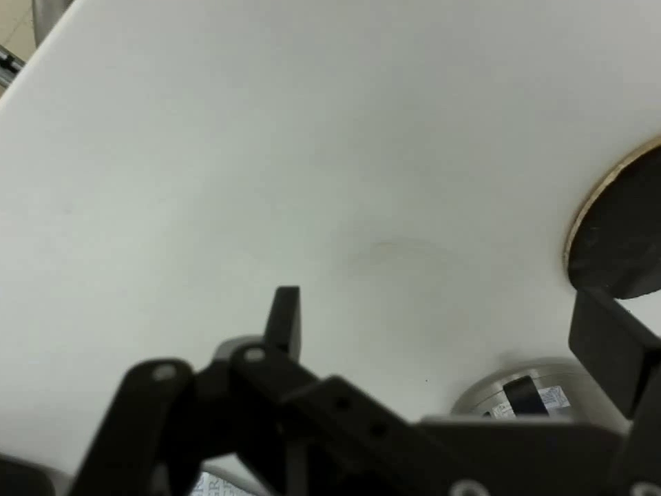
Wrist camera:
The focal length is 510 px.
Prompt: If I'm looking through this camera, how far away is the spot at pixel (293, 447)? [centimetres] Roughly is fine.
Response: 10

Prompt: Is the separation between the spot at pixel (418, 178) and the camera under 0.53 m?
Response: Yes.

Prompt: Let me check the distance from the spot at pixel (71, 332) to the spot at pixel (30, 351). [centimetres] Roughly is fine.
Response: 4

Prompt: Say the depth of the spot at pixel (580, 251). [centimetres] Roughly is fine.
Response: 38

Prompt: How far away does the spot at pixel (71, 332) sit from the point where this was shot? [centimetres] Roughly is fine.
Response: 38

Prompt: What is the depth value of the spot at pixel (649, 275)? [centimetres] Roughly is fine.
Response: 41

